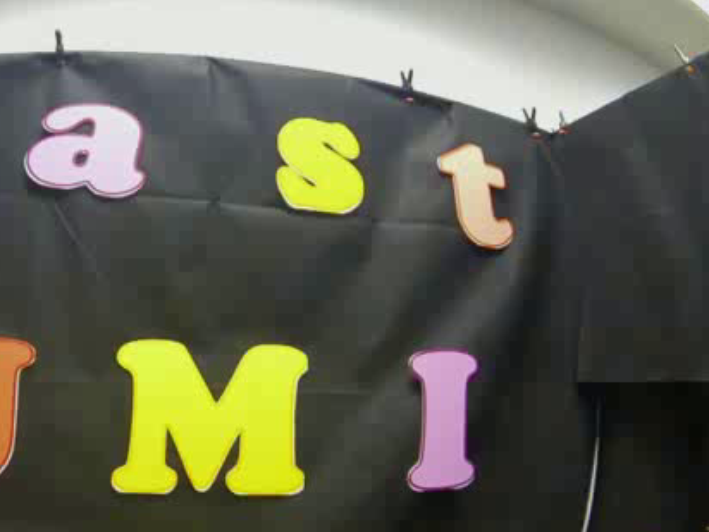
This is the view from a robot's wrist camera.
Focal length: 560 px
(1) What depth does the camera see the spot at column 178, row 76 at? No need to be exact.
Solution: 108 cm
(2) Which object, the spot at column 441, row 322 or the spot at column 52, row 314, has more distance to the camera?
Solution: The spot at column 441, row 322
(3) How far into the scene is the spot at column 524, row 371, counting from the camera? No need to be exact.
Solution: 112 cm
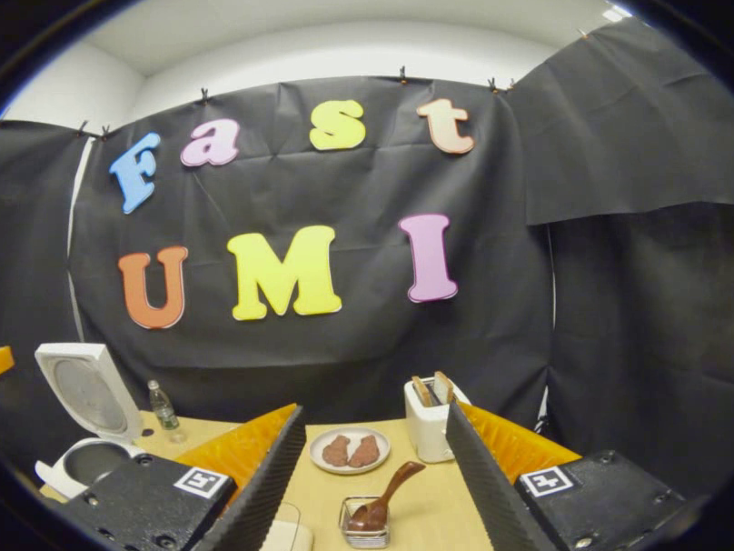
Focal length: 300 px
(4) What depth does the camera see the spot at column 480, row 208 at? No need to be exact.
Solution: 97 cm
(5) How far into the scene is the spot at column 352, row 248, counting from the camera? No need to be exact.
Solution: 95 cm
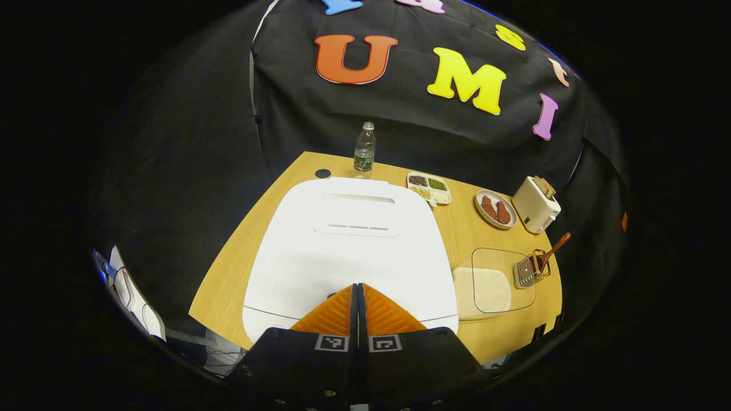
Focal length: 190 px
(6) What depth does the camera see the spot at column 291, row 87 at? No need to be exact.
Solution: 53 cm
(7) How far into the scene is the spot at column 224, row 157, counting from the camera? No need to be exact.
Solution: 56 cm
